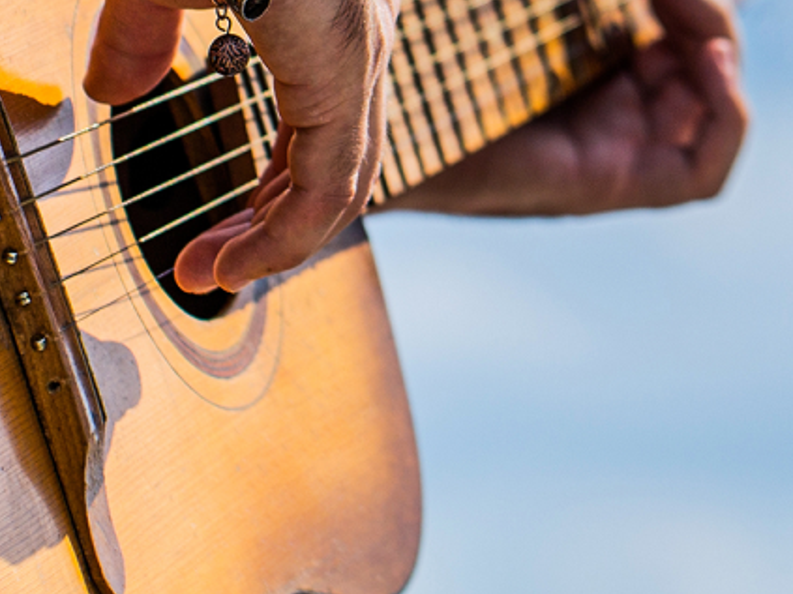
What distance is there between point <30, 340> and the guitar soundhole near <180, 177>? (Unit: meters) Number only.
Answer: 0.104
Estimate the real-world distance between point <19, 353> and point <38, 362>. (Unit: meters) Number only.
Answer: 0.006
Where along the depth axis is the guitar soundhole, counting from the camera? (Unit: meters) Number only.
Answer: 0.531
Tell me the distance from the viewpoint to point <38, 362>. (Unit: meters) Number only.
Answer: 0.436
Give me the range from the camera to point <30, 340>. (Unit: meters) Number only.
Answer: 0.436
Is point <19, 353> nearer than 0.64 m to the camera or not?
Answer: Yep.
